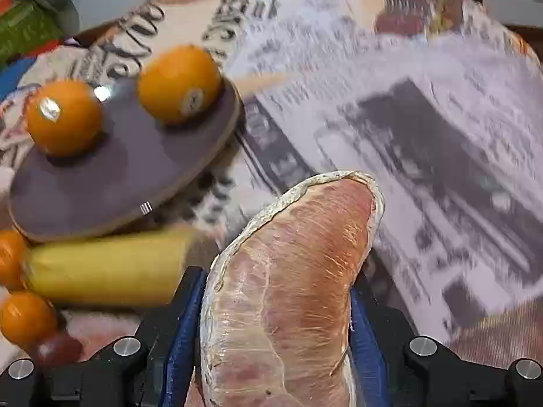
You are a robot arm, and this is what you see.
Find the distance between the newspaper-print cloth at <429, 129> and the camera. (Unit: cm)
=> 22.9 cm from the camera.
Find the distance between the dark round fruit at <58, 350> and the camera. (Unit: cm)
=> 14.3 cm from the camera.
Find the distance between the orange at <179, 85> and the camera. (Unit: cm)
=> 23.7 cm from the camera.
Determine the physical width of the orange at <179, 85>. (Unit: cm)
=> Probably around 6.0 cm.
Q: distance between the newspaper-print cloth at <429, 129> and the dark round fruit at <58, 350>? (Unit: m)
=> About 0.257 m apart.
